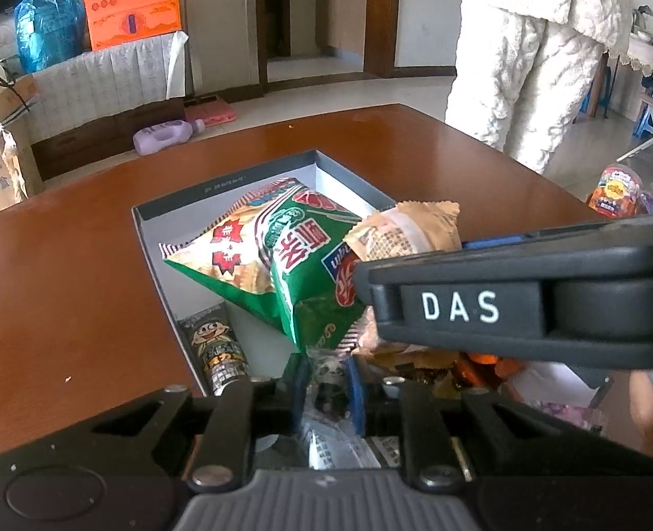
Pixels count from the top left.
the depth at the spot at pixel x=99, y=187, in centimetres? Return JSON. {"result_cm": 38.8}
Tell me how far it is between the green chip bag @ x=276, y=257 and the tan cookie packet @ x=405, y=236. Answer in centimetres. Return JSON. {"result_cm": 5.6}
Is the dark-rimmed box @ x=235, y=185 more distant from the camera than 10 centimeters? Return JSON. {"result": true}
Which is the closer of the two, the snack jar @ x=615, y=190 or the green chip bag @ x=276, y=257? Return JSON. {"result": "green chip bag"}
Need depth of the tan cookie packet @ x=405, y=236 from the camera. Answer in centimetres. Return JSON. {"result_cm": 15.0}
